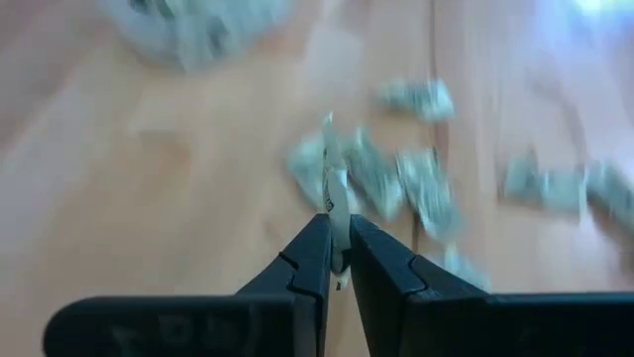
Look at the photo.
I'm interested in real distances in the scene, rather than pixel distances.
How much is the distance from the point at (387, 131) to the point at (454, 235)? Answer: 77 mm
How much is the distance from the point at (406, 128) to the point at (144, 220)? Answer: 167 mm
How far is the point at (387, 131) from me, looking through this camera? Answer: 213 mm
